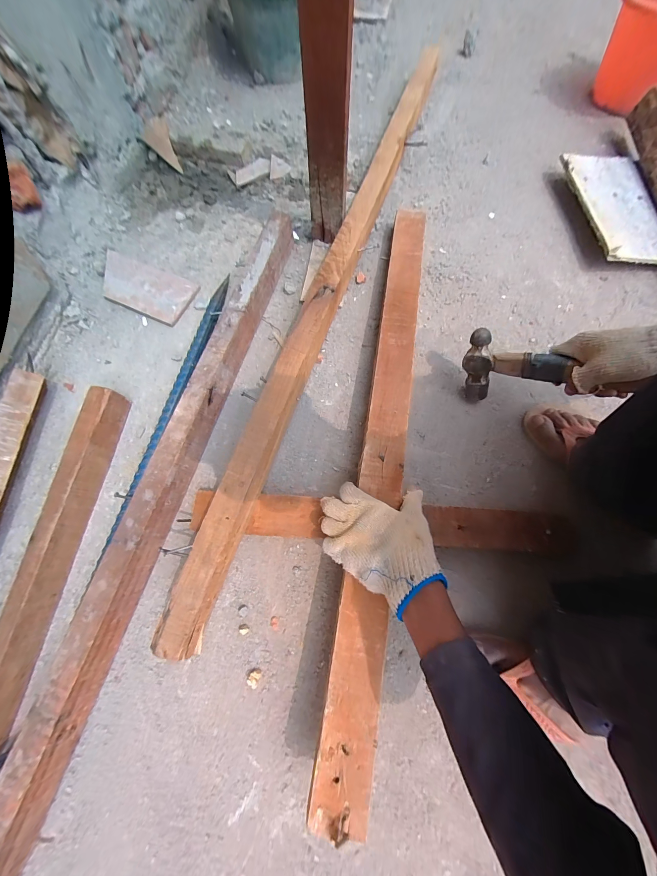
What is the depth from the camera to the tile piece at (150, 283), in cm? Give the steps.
Edges: (105, 263), (193, 300)
Real span parallel to the image plane: about 17.6 cm
Span in the image = sqrt((193 - 105)^2 + (300 - 263)^2) = 95 px
Focal length: about 300 px
Depth = focal length * real span / span in the image = 300 * 17.6 / 95 = 55.6 cm
